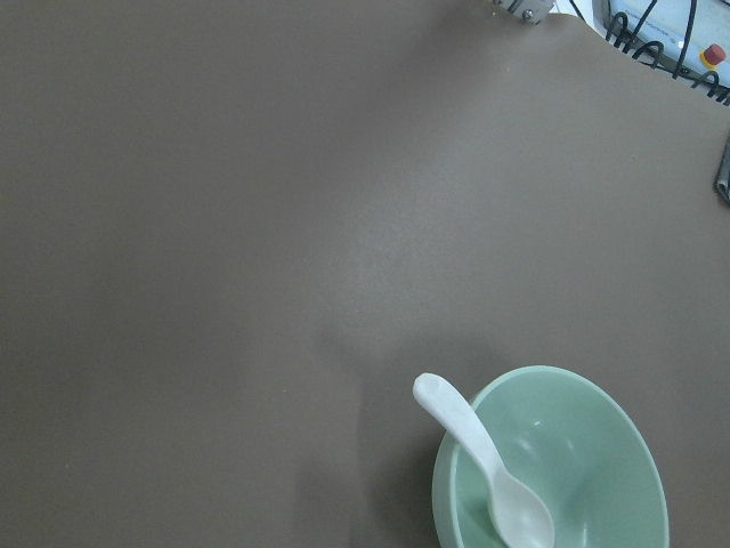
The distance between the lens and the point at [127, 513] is 23.8 centimetres.
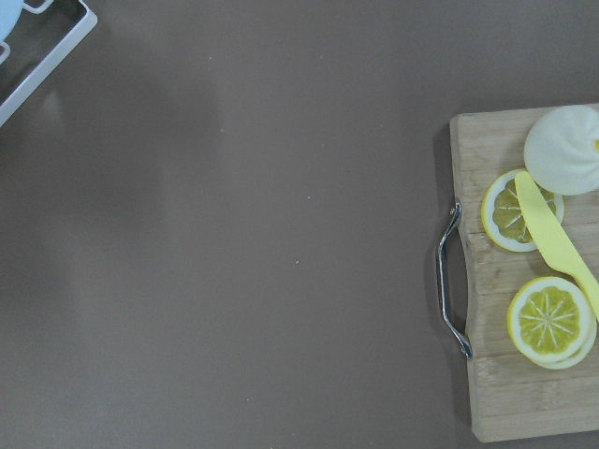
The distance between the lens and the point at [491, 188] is 30.2 centimetres.
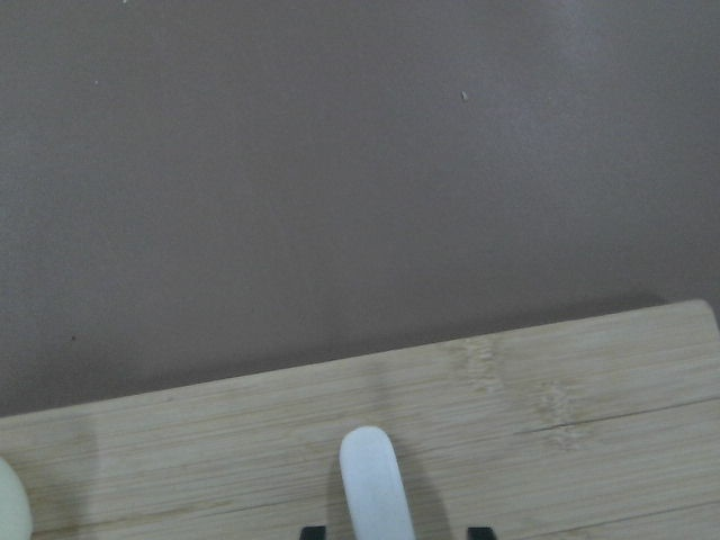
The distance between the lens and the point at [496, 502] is 16.6 centimetres.
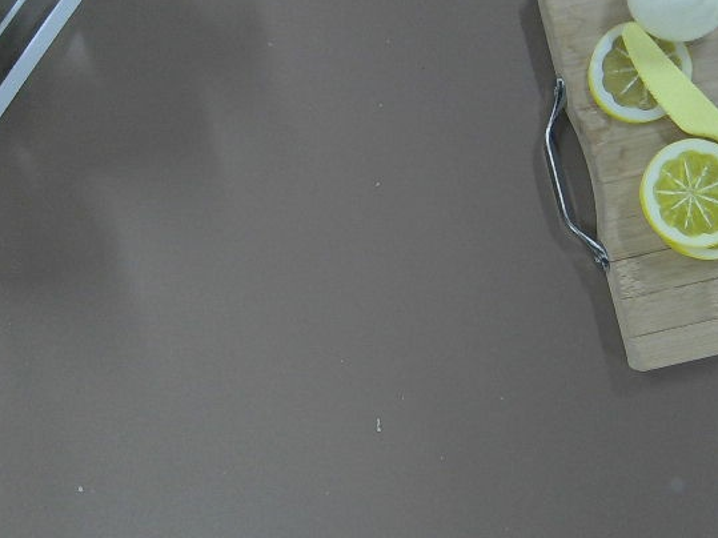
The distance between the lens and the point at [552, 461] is 36.2 centimetres.
